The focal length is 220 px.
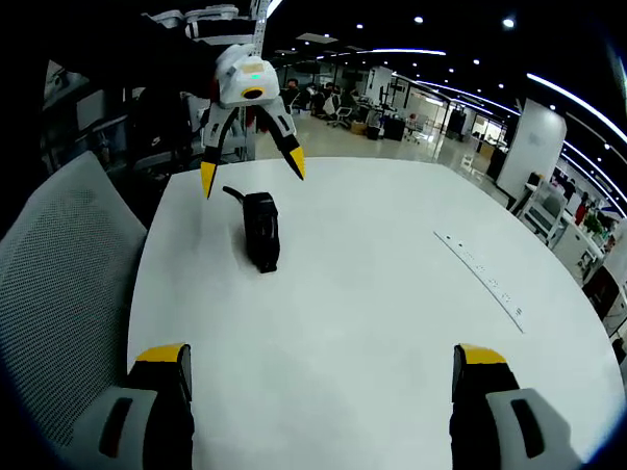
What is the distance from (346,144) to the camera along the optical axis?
353.7cm

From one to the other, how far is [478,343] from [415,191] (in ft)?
1.56

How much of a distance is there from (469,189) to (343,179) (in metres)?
0.60

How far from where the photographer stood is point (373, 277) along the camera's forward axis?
32.1cm

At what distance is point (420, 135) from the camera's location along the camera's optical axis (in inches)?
188.58

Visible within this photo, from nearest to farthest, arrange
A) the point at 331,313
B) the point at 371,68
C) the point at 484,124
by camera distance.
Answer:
the point at 331,313 < the point at 484,124 < the point at 371,68

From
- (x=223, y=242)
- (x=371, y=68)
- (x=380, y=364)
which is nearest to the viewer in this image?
(x=380, y=364)

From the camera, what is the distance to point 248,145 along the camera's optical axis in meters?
1.03

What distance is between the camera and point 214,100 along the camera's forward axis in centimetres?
23.7

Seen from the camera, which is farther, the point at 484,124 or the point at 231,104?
the point at 484,124

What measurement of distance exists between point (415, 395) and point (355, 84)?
687.5 centimetres

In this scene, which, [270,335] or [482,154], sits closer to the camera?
[270,335]

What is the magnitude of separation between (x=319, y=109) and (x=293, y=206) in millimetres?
5496

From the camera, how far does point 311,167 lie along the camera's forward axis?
2.078 ft

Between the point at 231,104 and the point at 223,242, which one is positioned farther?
the point at 223,242

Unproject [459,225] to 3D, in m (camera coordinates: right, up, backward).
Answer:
(0.385, 0.030, -0.491)

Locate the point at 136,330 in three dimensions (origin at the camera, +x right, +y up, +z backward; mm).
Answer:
(-227, -119, -196)

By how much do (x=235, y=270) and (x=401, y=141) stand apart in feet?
16.74

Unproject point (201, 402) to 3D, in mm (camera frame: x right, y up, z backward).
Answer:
(-114, -168, -153)

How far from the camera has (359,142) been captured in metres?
3.75

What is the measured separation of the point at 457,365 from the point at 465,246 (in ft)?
1.41

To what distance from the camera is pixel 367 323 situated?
0.26 metres

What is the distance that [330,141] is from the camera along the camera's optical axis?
3.52 metres
